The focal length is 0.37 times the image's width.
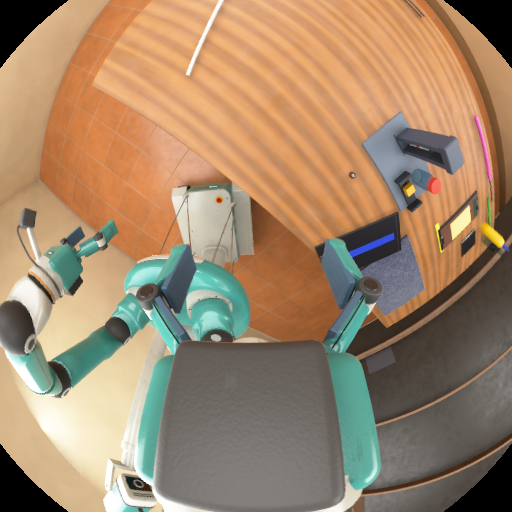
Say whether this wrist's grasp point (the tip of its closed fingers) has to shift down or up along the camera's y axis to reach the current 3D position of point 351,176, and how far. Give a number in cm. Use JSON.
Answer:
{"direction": "up", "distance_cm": 20.1}

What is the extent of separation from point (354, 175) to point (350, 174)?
0.036ft

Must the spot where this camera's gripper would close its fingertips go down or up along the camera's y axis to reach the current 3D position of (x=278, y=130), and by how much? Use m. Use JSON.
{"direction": "up", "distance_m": 0.287}

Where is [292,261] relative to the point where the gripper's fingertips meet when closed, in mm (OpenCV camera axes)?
(304, 47, 1444)

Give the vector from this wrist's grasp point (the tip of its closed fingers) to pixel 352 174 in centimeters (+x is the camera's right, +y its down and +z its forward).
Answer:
(24.3, -20.5, 27.6)

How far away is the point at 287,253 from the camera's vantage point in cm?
153.2

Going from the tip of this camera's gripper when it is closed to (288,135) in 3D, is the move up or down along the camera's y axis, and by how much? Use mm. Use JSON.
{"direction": "up", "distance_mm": 278}

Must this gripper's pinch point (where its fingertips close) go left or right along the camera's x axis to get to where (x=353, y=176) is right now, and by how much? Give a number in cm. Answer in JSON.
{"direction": "right", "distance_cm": 24.5}

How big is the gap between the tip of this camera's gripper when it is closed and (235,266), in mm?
1511

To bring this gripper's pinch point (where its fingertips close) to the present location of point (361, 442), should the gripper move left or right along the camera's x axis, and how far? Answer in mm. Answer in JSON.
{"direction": "right", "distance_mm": 26}

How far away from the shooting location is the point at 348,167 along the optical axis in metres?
0.413

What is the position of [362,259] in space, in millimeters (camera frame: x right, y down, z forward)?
(358, 12, 574)

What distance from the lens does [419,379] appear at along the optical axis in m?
0.671

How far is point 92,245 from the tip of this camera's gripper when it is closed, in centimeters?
25.8

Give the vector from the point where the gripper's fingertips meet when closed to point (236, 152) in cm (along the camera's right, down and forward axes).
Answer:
(-4.8, -24.5, 27.2)

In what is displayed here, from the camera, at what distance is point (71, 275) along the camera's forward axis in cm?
18.2

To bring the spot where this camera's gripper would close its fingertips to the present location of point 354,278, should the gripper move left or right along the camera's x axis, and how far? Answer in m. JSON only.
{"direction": "right", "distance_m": 0.054}

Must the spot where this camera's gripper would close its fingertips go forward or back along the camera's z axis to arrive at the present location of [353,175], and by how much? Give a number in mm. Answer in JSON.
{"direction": "forward", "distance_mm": 274}
